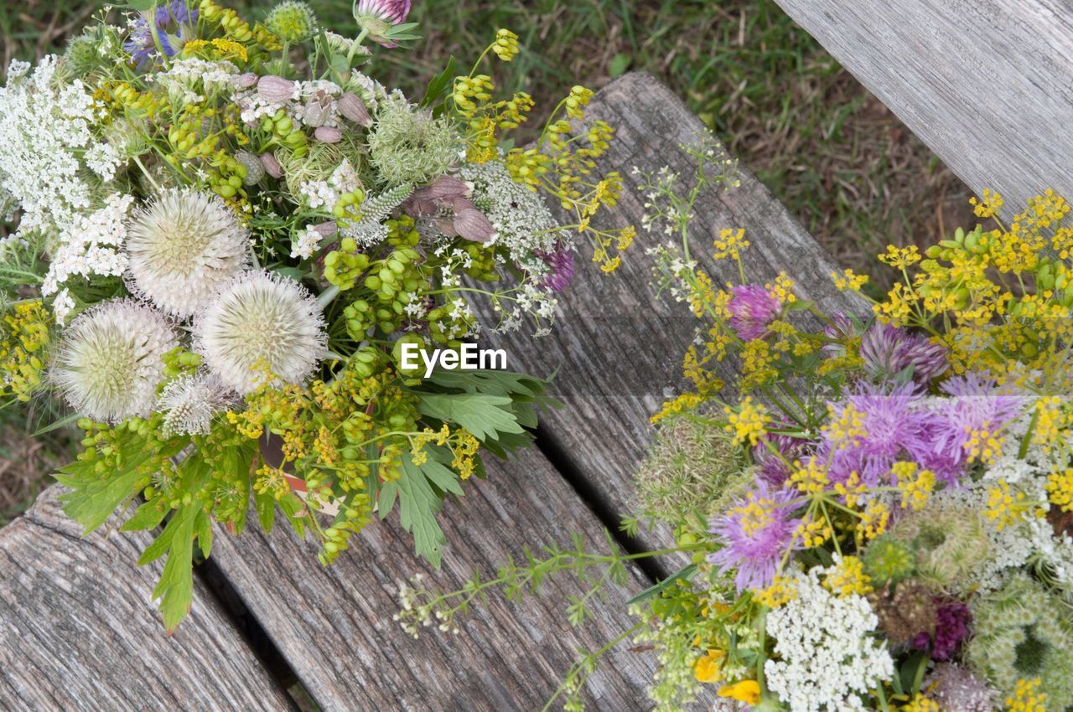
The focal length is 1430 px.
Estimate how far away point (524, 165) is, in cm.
58.3
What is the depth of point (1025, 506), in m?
0.506
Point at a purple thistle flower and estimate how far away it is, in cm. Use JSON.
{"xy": [880, 432], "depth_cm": 52.6}
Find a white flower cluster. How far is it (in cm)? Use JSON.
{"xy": [514, 214], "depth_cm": 59.3}
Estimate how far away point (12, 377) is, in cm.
57.1
